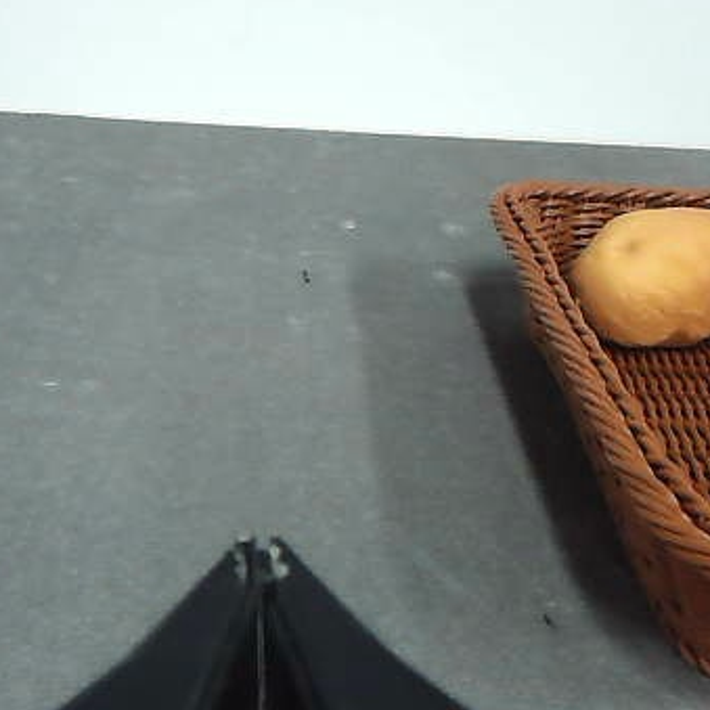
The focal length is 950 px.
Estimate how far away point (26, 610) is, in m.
0.280
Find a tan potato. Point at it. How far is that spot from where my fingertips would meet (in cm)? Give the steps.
Where the fingertips would meet: at (260, 570), depth: about 13.3 cm
Tan potato: at (667, 277), depth: about 39.8 cm
Forward = object depth - fingertip depth = 39.8 - 13.3 = 26.5 cm
Right of the fingertips: about 16.9 cm
Down from the fingertips: about -6.9 cm
Distance = sqrt(forward^2 + right^2 + down^2) = sqrt(26.5^2 + 16.9^2 + (-6.9)^2) = 32.2 cm
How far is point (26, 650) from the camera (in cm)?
26.7
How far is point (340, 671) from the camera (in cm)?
9.2
